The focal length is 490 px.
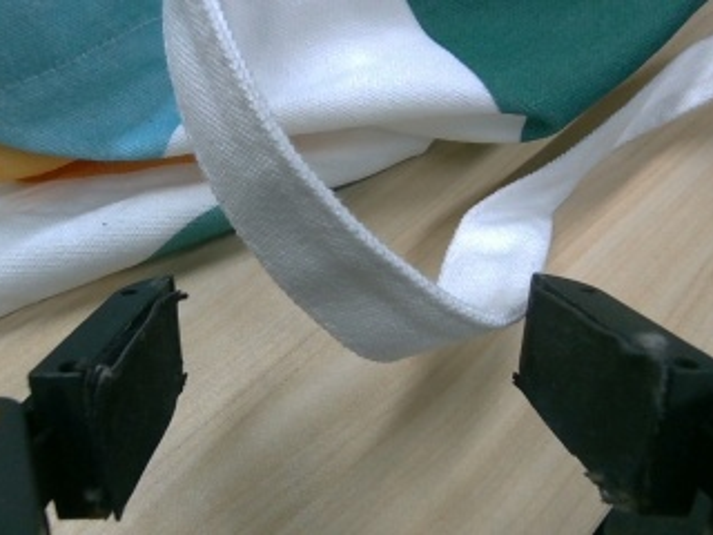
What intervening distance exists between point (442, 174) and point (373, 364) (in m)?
0.07

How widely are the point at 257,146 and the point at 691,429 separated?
0.07 meters

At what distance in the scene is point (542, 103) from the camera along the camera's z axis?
0.12 metres

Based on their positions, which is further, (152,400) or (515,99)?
(515,99)

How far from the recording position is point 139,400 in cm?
7.4

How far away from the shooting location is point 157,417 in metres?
0.08

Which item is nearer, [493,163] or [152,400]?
[152,400]

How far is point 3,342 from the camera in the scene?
0.13m

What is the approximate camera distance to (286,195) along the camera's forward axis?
2.69 inches

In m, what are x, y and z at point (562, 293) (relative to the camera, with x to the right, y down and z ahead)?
(0.034, 0.004, 0.083)

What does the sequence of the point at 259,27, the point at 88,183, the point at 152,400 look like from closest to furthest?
the point at 152,400, the point at 259,27, the point at 88,183

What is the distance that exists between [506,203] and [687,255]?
2.59 inches

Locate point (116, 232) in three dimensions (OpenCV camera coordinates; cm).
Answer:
(-6.7, -1.0, 12.9)

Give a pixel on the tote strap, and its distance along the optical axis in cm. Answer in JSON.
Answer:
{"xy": [308, 244], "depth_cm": 7.1}

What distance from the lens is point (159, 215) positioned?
13.3cm

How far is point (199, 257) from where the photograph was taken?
147 millimetres

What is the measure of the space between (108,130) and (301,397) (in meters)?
0.09

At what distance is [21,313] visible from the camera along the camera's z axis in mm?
134
